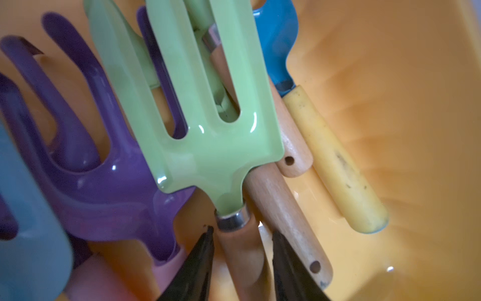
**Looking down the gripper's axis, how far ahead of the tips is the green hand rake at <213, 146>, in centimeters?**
1.0 centimeters

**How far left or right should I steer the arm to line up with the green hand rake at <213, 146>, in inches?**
left: 0.5 inches

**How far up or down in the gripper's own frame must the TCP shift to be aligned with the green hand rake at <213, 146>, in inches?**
up: 2.1 inches

